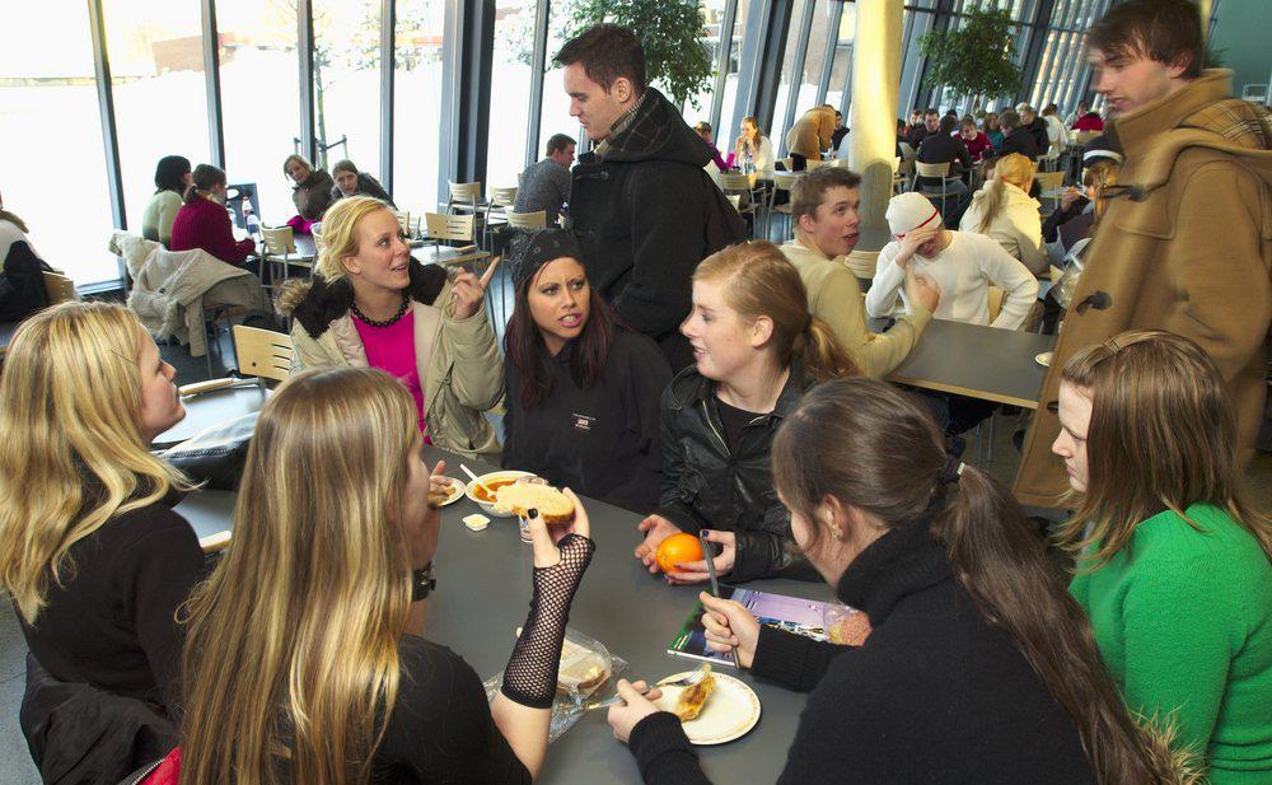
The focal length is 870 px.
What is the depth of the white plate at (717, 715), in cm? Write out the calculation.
Edge pixels: (656, 703), (761, 704)
Real size: about 16.1 cm
Size in pixels = sqrt((761 - 656)^2 + (704 - 703)^2) = 105 px
Distance from the camera = focal length * real size / size in pixels = 870 * 16.1 / 105 = 133.4 cm
